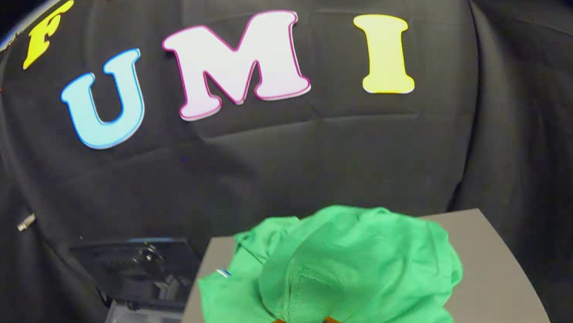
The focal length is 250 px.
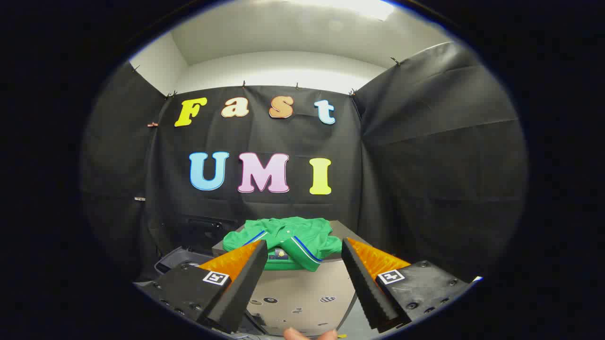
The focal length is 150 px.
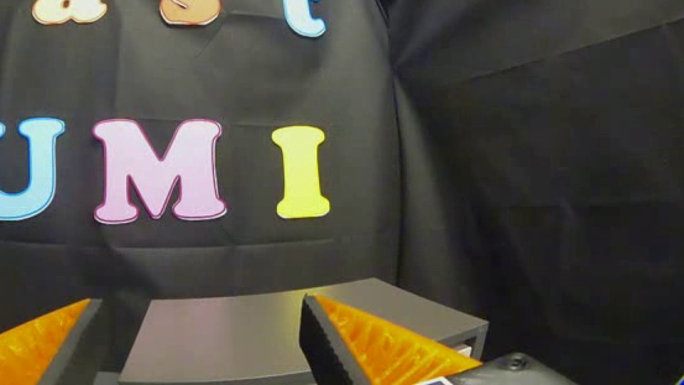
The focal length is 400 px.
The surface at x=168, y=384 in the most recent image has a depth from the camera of 30 cm.
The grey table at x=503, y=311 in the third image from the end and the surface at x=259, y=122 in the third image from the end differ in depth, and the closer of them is the grey table at x=503, y=311 in the third image from the end.
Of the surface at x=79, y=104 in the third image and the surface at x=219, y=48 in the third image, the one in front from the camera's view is the surface at x=79, y=104 in the third image.
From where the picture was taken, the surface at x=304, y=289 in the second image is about 28 cm away.
